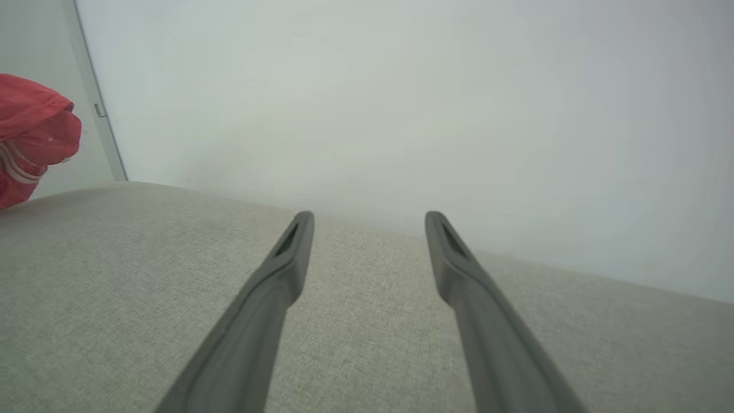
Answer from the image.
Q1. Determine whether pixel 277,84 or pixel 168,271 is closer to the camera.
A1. Pretty sure it's pixel 168,271.

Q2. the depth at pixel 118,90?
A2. About 722 mm from the camera.

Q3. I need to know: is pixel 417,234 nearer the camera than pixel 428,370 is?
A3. no

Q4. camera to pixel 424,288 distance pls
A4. Around 251 mm.

